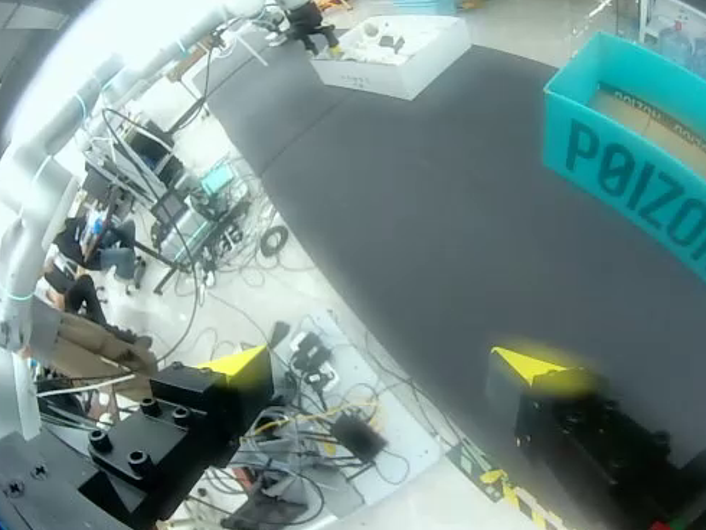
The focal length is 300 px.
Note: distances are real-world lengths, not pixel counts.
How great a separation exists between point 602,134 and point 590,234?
15.1 cm

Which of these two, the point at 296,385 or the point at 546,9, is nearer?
the point at 296,385

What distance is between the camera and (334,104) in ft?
2.474

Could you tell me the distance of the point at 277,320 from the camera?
1.518 meters

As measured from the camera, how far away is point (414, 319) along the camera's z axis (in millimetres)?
429

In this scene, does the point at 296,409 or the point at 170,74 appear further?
the point at 170,74

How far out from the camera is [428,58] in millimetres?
580

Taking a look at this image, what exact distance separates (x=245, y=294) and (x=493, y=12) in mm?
3310

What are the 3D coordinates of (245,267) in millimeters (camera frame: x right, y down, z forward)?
(-661, 20, 1793)

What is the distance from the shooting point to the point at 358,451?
3.171ft

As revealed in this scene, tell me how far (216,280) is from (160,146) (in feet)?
10.582

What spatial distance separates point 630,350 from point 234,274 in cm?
190.9

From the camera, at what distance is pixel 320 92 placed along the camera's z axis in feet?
2.710

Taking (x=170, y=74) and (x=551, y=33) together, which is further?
(x=170, y=74)

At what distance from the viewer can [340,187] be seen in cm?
60.1

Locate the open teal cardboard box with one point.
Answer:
[667, 202]

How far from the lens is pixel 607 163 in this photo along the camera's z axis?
0.289m

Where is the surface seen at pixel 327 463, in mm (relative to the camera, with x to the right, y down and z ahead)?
(-110, 727, 942)
